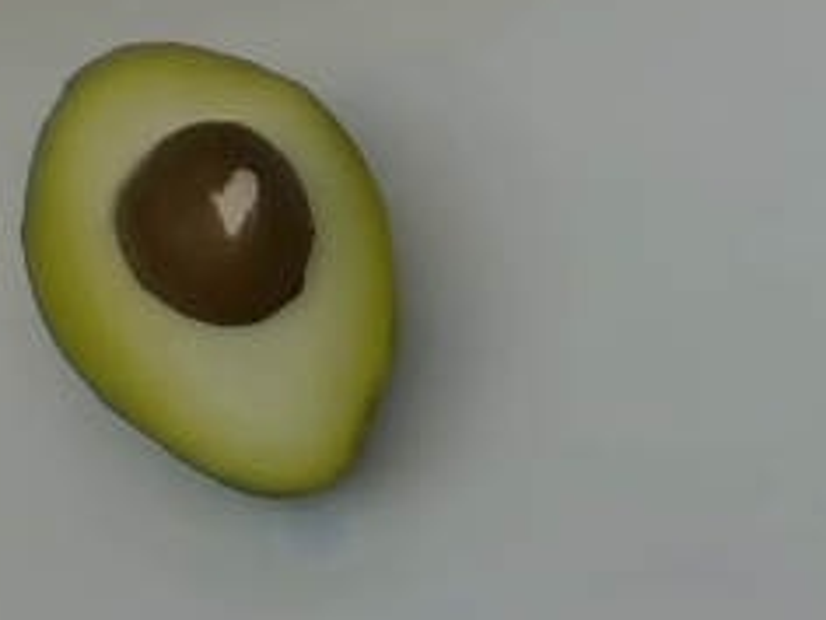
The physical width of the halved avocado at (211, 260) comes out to 74 millimeters.
